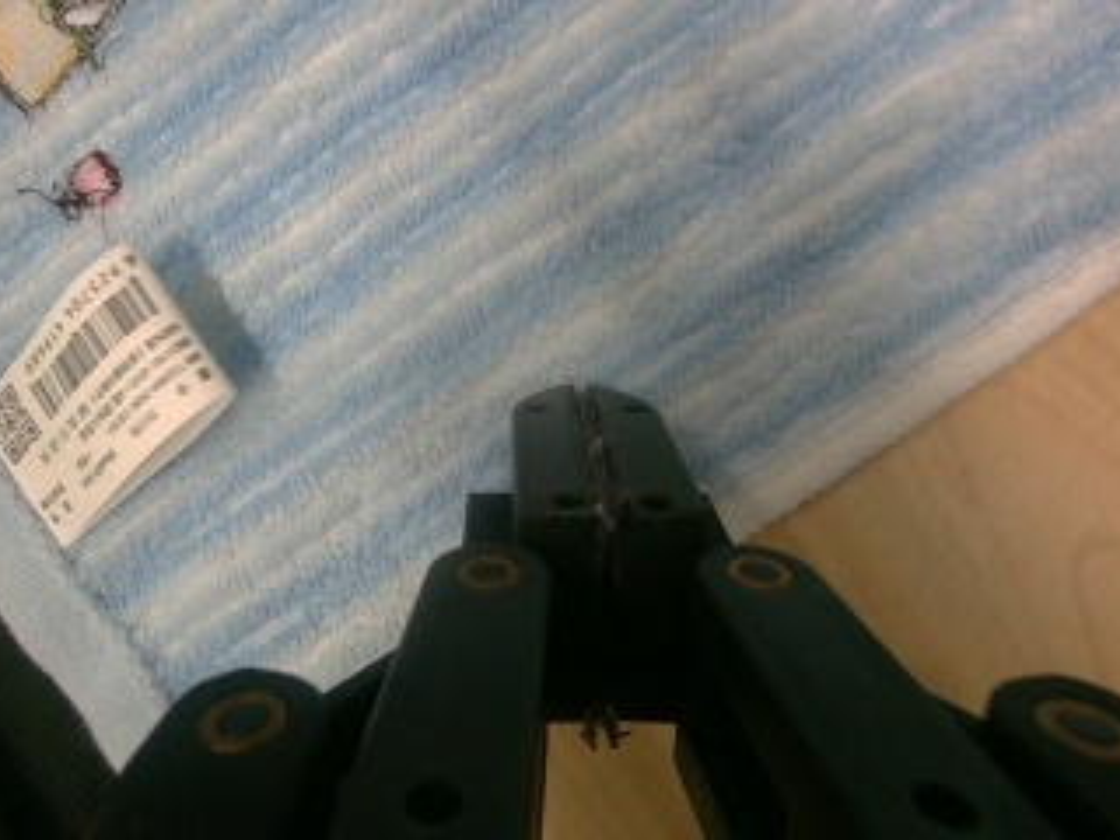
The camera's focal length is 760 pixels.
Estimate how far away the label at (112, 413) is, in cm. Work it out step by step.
True size ≈ 3.4 cm
Edges: (38, 329), (158, 466)
Size in the image = √((158 - 38)² + (466 - 329)²) = 182 px
Depth = focal length × true size / size in the image = 760 × 3.4 / 182 = 14.2 cm
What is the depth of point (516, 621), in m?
0.067
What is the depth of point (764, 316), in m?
0.132
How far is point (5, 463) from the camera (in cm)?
14.6
